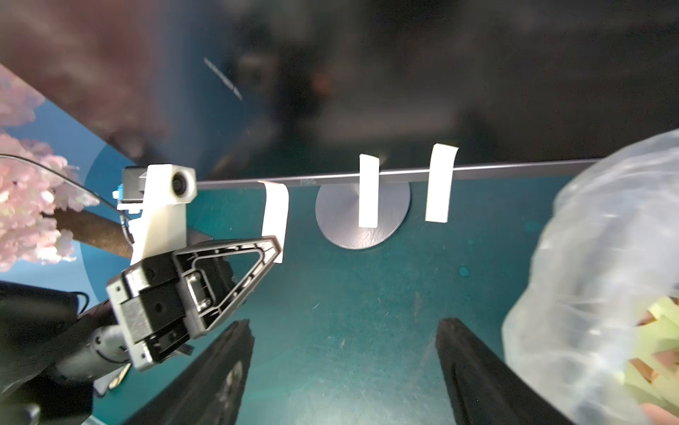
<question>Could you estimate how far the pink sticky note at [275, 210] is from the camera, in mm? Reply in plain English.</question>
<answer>The z-distance from the camera to the pink sticky note at [275, 210] is 213 mm.</answer>
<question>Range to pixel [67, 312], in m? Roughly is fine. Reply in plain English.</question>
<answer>Pixel [67, 312] sits 0.18 m from the camera.</answer>
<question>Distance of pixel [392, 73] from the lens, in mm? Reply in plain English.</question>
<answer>Pixel [392, 73] has a depth from the camera of 182 mm.</answer>
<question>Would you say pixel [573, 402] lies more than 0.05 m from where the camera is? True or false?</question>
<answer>true</answer>
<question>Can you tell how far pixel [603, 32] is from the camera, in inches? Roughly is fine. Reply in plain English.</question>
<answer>The range from the camera to pixel [603, 32] is 5 in.</answer>
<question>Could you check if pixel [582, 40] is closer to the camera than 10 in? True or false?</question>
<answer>true</answer>
